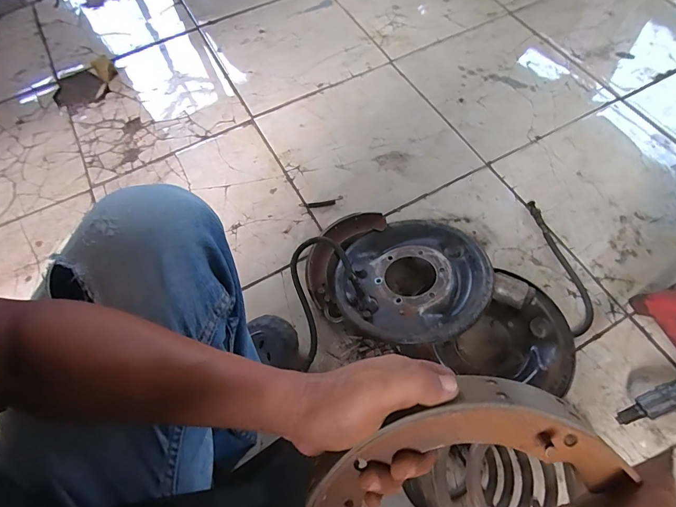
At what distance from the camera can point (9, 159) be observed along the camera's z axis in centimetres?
89.1

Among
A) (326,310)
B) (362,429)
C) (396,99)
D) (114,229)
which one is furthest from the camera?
(396,99)

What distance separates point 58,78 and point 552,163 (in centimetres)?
124.4

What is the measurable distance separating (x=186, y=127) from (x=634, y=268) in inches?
40.04

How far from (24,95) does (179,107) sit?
398 mm

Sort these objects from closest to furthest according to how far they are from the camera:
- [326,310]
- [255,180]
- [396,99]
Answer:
[326,310], [255,180], [396,99]

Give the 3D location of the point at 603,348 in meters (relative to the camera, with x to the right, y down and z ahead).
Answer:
(0.470, 0.167, 0.684)

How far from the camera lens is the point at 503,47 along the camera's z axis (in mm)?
1015

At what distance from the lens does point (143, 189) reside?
1.094 ft

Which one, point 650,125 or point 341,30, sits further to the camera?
point 341,30

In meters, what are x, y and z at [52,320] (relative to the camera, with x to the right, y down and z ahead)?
(-0.196, 0.046, 0.265)

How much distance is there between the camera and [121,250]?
1.001ft

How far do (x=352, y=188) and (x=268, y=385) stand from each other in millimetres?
641

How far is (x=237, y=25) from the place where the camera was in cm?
109.2

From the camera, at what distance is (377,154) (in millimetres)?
890

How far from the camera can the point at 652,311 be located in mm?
673

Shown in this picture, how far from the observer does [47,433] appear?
11.94 inches

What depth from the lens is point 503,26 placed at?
1.05 meters

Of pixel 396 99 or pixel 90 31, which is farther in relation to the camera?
pixel 90 31

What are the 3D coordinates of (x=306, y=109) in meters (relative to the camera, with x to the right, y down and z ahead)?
(-0.080, -0.359, 0.964)

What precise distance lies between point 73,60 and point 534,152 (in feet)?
3.88

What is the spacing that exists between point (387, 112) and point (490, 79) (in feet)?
0.92
